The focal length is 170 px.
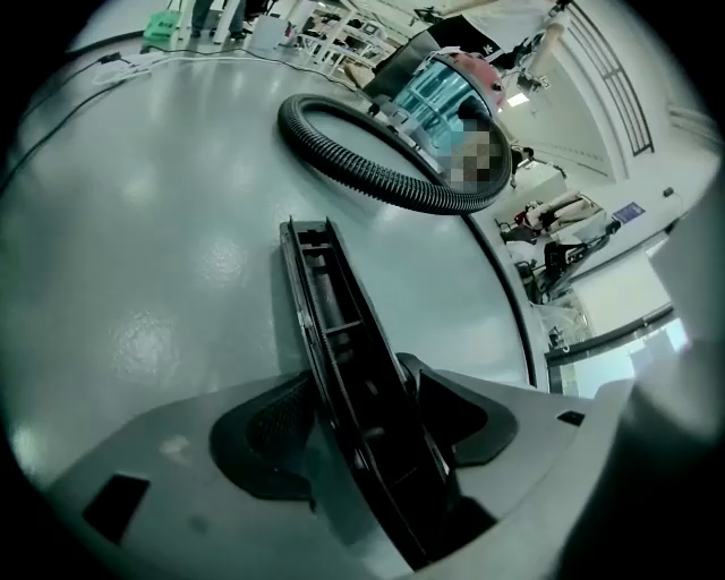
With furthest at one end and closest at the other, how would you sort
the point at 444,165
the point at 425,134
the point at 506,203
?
the point at 506,203 → the point at 444,165 → the point at 425,134

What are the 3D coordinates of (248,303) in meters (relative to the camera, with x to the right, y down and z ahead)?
(-0.076, 0.009, 0.099)

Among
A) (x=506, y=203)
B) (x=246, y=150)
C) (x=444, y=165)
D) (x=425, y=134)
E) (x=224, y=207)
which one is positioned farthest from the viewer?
(x=506, y=203)

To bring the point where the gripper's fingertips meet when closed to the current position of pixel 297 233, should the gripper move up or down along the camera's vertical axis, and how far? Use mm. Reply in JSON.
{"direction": "up", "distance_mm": 92}

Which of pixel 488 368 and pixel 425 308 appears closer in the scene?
pixel 425 308

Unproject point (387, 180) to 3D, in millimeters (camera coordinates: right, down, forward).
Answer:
(24, -116, 165)

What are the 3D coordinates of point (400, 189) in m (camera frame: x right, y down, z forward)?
(0.038, -0.108, 0.169)

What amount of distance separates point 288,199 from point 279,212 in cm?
2.1

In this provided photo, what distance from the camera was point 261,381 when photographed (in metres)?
0.09

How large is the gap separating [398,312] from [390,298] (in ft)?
0.06

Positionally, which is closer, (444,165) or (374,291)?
(374,291)

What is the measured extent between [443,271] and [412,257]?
0.273 ft

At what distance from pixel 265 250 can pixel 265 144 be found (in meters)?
0.16

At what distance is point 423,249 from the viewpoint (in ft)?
0.86

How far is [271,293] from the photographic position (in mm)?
110

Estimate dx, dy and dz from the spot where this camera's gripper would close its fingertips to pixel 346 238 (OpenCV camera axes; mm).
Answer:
(-28, -106, 63)

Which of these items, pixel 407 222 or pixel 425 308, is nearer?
pixel 425 308

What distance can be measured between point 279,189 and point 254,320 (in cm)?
12.8

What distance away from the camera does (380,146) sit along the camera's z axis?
36.6 cm

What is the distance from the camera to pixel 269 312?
105 mm

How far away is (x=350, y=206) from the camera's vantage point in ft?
0.65

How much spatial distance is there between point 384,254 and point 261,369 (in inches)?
6.58

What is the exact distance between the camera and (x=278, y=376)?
0.327 feet

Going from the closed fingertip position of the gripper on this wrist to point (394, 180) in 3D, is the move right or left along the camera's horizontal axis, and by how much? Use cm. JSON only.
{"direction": "right", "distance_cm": 2.4}

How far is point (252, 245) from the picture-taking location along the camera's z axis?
0.373 feet

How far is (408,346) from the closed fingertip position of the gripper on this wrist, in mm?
70

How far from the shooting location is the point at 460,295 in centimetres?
29.0
